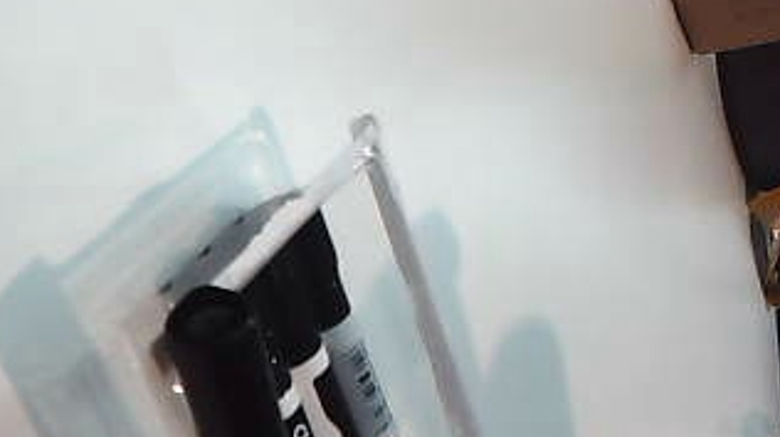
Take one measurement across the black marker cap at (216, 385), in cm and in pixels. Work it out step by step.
Actual size ≈ 1.4 cm
Edges: (186, 396), (270, 367)
Size in the image = √((270 - 186)² + (396 - 367)²) = 89 px
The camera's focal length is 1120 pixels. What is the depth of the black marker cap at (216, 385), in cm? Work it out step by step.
Distance = focal length × actual size / size in the image = 1120 × 1.4 / 89 = 17.6 cm
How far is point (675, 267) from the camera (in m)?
0.569
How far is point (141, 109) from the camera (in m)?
0.239
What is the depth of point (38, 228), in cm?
21.0
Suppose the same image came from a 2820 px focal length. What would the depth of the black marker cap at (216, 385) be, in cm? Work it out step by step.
Distance = focal length × actual size / size in the image = 2820 × 1.4 / 89 = 44.4 cm
